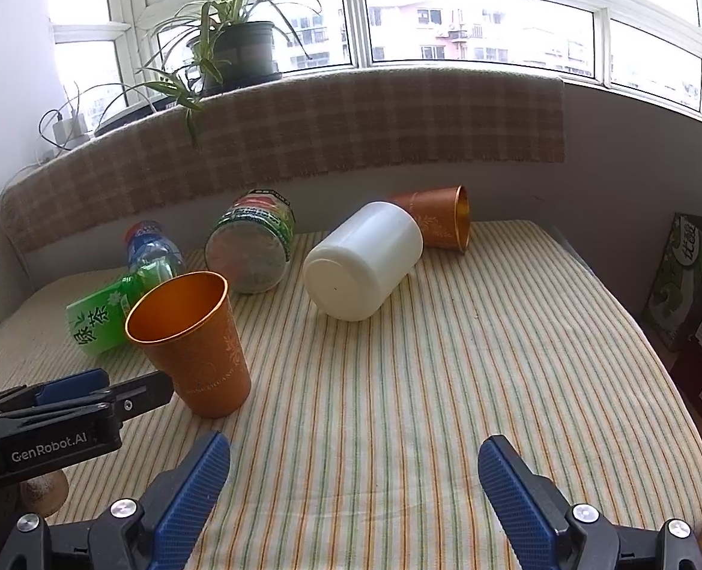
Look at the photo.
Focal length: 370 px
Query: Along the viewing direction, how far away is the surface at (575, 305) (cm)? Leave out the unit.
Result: 30.3
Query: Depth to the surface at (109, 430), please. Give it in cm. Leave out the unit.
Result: 11.5
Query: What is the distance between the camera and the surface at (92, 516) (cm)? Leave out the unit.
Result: 17.0
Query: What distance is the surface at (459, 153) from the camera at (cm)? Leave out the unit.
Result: 46.5
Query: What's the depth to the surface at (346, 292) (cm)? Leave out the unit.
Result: 29.3
